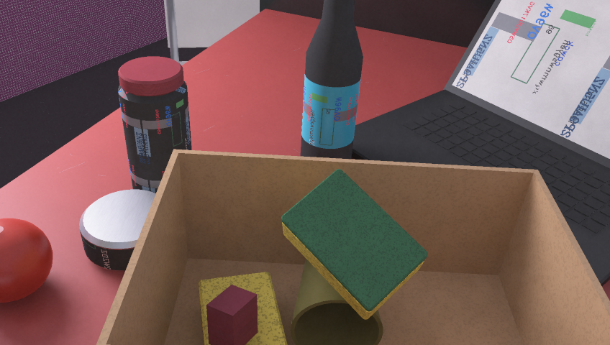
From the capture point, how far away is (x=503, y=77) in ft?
2.552

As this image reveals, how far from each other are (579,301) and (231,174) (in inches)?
10.82

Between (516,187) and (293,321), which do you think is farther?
(516,187)

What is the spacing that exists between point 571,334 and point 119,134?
0.542m

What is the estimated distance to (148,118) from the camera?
52.3 cm

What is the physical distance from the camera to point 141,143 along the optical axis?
0.539 m

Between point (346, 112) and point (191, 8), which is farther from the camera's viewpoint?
point (191, 8)

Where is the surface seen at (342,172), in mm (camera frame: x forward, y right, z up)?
(410, 27, 0)

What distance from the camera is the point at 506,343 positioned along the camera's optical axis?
46.8cm

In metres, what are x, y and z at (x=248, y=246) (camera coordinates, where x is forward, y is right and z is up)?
(0.519, -0.051, -0.067)

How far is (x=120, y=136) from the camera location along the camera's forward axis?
27.60 inches

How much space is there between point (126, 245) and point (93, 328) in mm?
73

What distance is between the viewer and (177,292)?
489 mm

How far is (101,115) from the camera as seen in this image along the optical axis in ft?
8.506

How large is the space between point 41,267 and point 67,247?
7.3 centimetres

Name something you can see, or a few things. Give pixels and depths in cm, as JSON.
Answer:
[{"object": "jar", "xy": [153, 116], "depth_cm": 52.2}, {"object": "laptop", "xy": [522, 111], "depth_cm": 75.3}]

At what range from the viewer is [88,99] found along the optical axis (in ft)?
8.880

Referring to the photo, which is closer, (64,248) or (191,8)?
(64,248)
